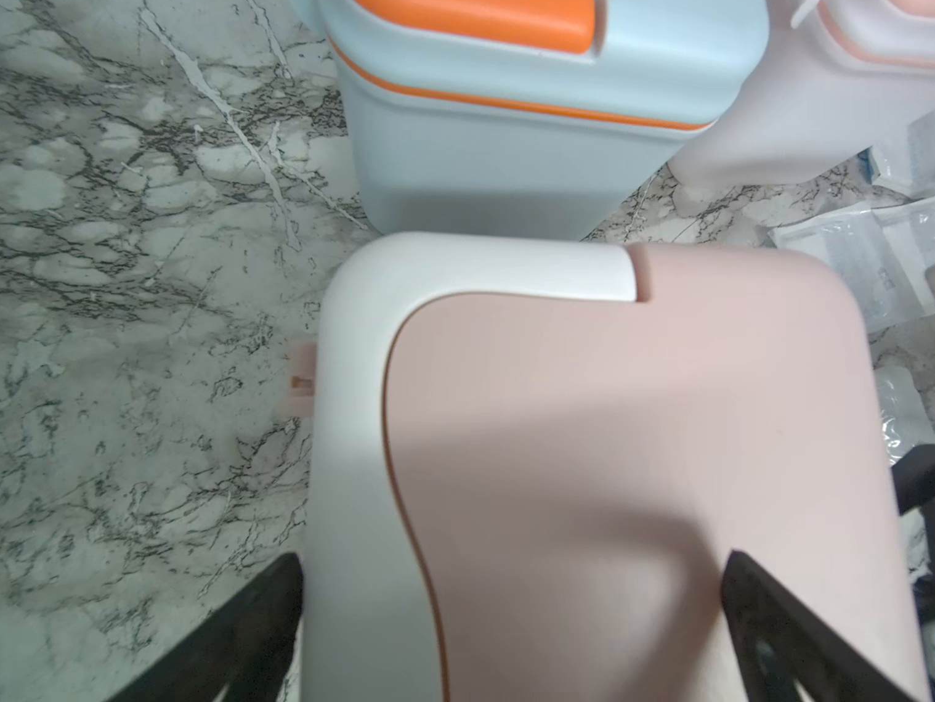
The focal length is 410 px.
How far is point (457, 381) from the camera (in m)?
0.091
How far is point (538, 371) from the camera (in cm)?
9.4
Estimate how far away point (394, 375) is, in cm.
8.9
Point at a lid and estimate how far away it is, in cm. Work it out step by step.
Position in the image: (623, 43)
Endpoints: (334, 45), (764, 45)
Apparent size = 764 - 334 = 430 px
Actual size: about 13.4 cm
Distance = focal length * actual size / apparent size = 410 * 13.4 / 430 = 12.8 cm
